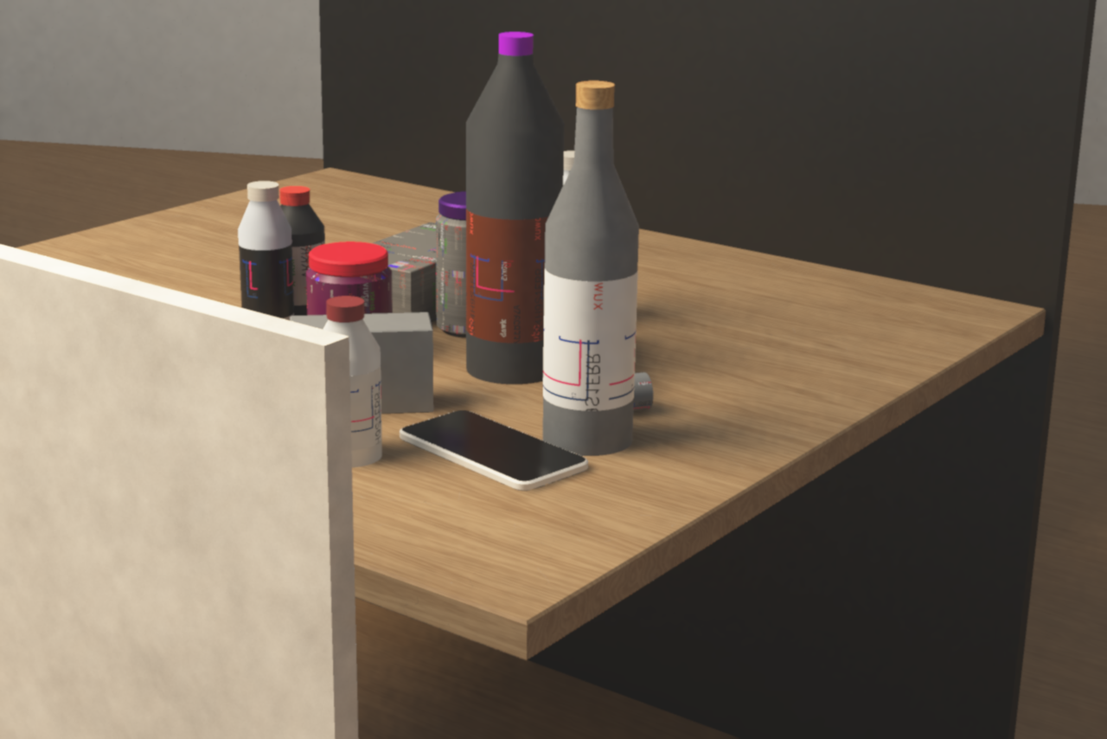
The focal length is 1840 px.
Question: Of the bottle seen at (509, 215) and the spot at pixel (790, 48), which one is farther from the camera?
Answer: The spot at pixel (790, 48) is more distant.

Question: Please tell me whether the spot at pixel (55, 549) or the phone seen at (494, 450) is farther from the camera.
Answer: The phone seen at (494, 450) lies farther out.

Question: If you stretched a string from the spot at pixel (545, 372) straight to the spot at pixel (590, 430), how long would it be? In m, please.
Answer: Roughly 0.06 m.

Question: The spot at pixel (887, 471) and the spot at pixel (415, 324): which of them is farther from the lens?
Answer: The spot at pixel (887, 471) is deeper.

